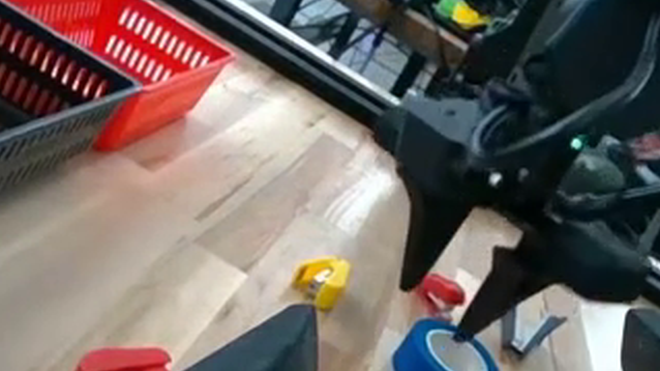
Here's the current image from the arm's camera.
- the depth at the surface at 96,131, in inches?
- 16.1 inches
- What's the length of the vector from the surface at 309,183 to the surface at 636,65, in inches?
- 12.7 inches
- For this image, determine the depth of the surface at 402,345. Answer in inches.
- 15.9 inches
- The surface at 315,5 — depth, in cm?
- 177.1 centimeters
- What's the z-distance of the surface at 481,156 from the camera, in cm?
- 31.4 centimeters
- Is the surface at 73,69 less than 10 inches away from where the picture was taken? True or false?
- false
